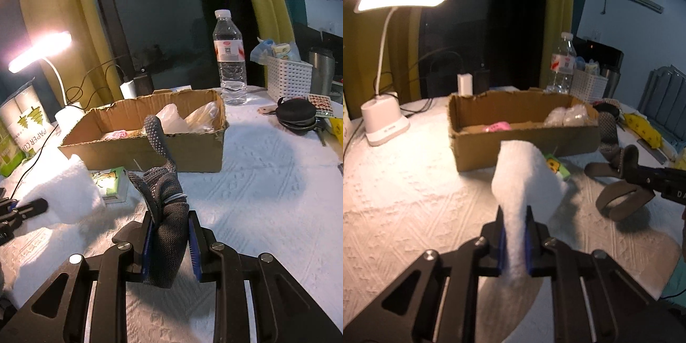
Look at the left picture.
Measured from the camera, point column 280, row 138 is 0.220 m away.
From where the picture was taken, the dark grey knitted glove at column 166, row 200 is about 0.118 m away.
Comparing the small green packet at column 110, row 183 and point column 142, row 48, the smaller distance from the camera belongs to the small green packet at column 110, row 183.
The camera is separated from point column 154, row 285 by 0.083 m.
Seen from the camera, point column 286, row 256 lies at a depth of 0.110 m.
